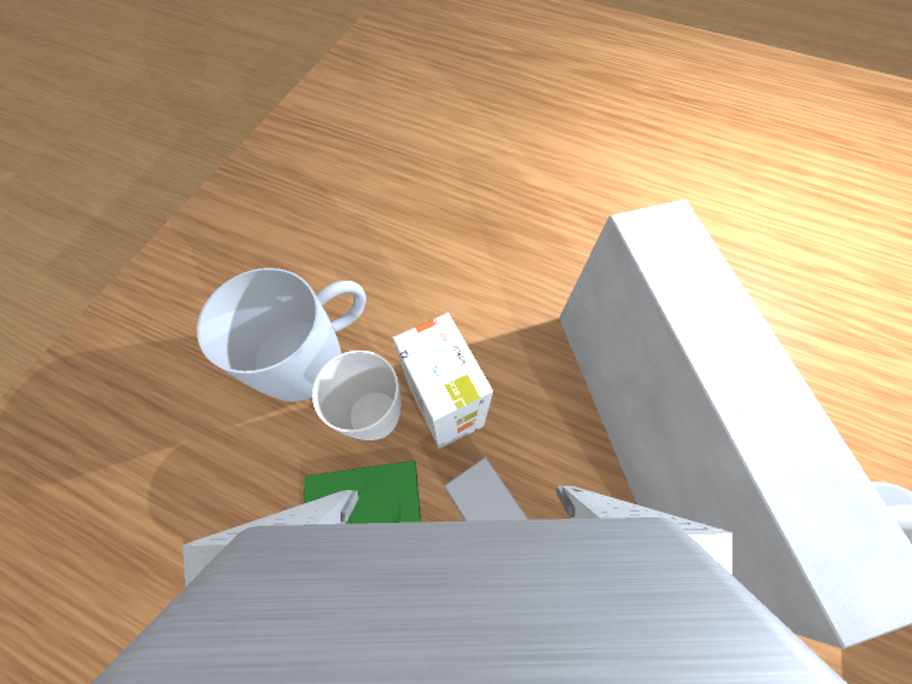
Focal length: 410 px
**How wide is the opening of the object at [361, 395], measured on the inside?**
0.054m.

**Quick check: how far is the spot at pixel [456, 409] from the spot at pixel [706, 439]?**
0.134m.

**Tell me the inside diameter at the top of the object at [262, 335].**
0.079m.

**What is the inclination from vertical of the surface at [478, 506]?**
90°.

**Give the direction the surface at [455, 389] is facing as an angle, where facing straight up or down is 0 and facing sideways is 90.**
0°.

